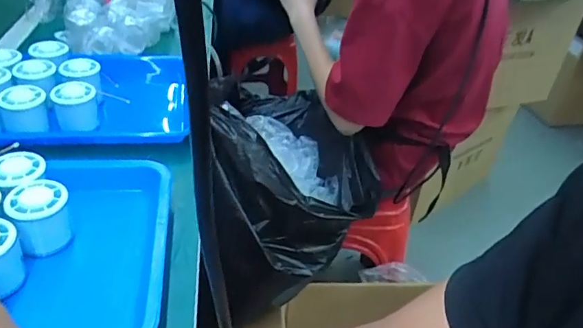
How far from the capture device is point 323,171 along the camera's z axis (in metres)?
1.010

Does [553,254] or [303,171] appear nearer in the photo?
[553,254]

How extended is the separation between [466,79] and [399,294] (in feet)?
1.481

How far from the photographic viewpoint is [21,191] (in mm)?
488

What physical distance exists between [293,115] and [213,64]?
0.789ft

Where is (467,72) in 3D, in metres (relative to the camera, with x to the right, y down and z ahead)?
(0.303, -0.158, 0.836)

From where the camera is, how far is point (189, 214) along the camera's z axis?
580 millimetres

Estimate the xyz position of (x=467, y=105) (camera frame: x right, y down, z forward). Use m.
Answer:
(0.316, -0.106, 0.876)

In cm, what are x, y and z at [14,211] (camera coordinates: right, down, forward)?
(-26.8, 4.6, 46.8)

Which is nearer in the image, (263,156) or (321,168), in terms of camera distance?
(263,156)

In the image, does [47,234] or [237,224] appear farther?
[237,224]

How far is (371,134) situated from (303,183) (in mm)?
166

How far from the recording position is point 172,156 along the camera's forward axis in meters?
0.691

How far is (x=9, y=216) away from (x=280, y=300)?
0.537 meters

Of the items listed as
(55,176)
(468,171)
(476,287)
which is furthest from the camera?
(468,171)

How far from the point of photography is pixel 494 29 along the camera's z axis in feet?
2.792

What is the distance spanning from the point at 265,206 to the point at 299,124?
0.337 metres

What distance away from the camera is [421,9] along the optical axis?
89.0cm

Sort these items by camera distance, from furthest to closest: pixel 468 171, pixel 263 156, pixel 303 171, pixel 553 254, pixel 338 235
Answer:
pixel 468 171 > pixel 303 171 > pixel 338 235 > pixel 263 156 > pixel 553 254

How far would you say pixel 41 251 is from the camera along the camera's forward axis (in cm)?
49.6

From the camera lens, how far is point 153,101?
89.3 cm

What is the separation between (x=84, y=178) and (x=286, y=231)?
33.7 cm

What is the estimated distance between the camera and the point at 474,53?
82.8cm
